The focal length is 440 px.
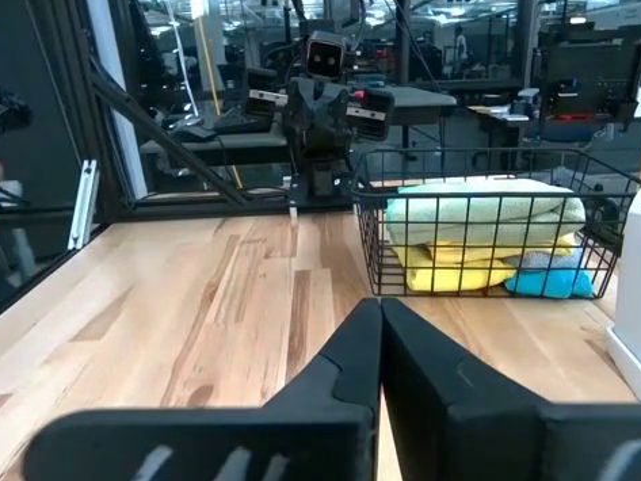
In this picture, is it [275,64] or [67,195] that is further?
[67,195]

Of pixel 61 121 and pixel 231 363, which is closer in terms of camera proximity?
pixel 231 363

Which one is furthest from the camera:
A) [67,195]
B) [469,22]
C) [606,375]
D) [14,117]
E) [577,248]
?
[469,22]

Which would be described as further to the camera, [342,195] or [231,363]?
[342,195]

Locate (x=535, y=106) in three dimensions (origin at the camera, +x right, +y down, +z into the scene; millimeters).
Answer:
(1173, -731, 2323)

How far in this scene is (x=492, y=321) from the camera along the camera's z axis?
415 mm

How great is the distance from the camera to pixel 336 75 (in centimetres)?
54.1

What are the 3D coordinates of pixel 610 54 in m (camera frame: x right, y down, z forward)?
(1.497, -0.959, 2.176)

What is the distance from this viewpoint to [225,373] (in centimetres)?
36.8

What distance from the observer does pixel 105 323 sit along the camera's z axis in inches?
17.75

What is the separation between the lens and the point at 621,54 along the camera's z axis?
7.131 ft

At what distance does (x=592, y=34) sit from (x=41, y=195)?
2.569 m

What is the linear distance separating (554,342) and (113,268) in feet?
1.692

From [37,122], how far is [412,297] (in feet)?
2.144

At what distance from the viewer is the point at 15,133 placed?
72.3 centimetres

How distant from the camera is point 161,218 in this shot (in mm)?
747

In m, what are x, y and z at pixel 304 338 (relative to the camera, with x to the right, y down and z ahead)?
(-0.015, 0.091, 0.409)

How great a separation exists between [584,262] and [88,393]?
528 millimetres

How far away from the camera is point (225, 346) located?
15.93 inches

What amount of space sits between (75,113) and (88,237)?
0.625 ft

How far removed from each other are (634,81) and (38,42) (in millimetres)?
2627

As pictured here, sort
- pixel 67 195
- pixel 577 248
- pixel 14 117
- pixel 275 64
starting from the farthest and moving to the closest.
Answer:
pixel 67 195 → pixel 14 117 → pixel 275 64 → pixel 577 248

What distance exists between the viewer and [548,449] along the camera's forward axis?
35mm
